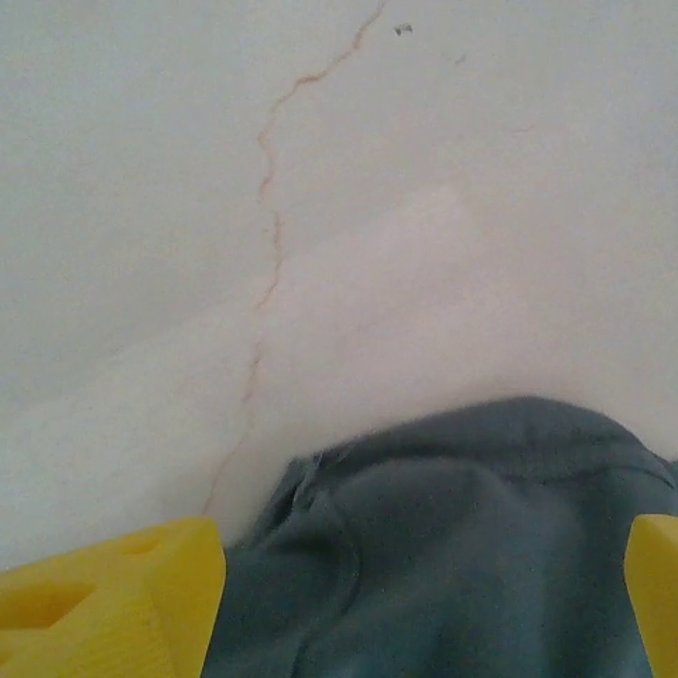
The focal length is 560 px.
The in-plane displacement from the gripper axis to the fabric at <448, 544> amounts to 0.3in right and 1.7in down.
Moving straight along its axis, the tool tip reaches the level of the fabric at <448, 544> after 1.7in.
